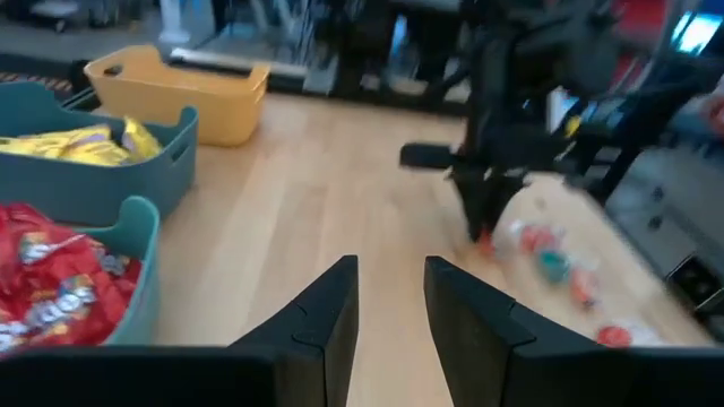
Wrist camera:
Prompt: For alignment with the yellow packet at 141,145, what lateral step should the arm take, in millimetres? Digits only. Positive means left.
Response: 231

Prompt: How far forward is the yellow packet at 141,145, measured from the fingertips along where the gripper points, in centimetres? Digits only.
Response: 26.2

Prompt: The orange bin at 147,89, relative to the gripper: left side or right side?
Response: left

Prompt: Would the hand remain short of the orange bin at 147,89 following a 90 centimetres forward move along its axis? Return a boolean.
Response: false

